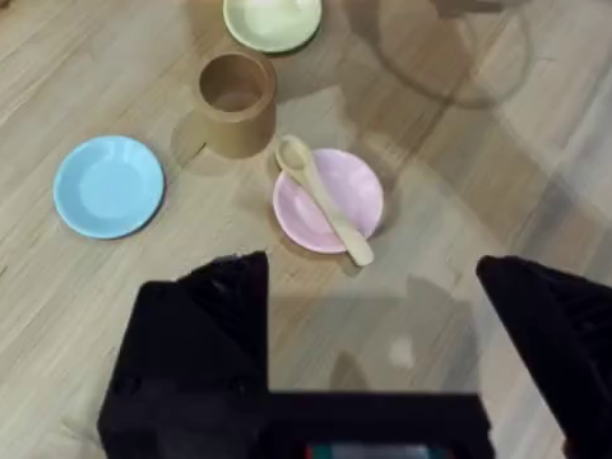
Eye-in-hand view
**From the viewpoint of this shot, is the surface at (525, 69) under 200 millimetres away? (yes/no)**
no

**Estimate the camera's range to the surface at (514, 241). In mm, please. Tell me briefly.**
From the lens, the surface at (514, 241) is about 351 millimetres away.

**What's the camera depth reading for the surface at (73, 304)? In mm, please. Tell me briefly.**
The surface at (73, 304) has a depth from the camera of 313 millimetres.

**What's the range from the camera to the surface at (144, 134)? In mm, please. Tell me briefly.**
Looking through the camera, the surface at (144, 134) is about 351 millimetres away.

